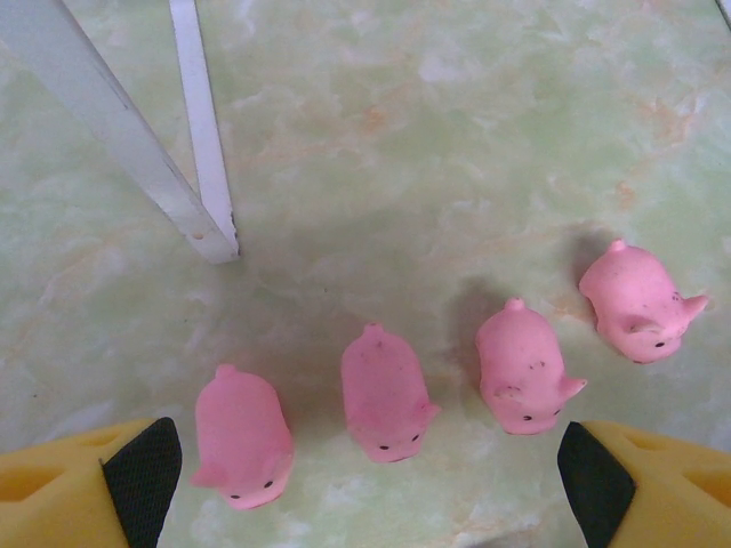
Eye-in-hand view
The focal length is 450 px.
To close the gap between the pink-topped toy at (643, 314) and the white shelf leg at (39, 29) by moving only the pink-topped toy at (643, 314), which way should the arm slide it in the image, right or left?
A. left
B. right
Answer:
A
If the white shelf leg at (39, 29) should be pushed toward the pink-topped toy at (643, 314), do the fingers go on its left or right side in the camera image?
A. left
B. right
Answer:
A
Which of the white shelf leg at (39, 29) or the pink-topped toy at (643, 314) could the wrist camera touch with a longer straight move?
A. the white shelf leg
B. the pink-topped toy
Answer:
B
